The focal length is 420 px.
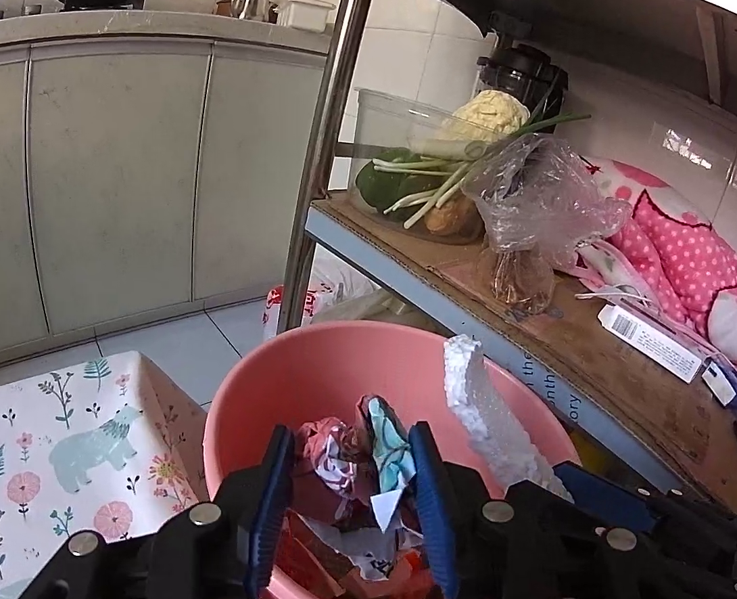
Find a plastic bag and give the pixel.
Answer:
[539,203]

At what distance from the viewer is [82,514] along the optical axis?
15.7 cm

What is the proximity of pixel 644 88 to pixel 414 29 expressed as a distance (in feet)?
1.778

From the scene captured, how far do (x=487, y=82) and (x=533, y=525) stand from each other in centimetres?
66.2

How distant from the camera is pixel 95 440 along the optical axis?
195 millimetres

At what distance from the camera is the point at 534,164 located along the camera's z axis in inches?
17.84

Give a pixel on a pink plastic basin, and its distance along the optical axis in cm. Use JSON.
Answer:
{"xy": [330, 359], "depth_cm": 29.1}

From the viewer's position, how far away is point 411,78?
86.9 centimetres

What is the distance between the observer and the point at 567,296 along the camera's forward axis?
44.4cm

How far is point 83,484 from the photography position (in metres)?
0.171

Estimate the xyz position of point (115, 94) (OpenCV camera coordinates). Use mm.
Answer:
(-497, -424, 651)

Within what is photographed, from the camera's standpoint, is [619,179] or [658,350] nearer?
[658,350]

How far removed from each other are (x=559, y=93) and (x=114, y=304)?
3.336 ft

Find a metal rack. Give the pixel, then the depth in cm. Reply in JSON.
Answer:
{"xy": [593, 338], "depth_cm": 36.9}

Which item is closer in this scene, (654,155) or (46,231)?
(654,155)

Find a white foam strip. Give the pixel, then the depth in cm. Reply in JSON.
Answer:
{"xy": [485, 413], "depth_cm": 18.4}

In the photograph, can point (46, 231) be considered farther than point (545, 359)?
Yes

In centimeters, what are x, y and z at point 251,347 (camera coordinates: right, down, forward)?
(-30.4, 12.3, 104.9)

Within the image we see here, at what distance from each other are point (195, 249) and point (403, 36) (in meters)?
0.732

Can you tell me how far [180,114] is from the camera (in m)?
0.774

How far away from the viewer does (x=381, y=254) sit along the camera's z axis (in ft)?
1.528
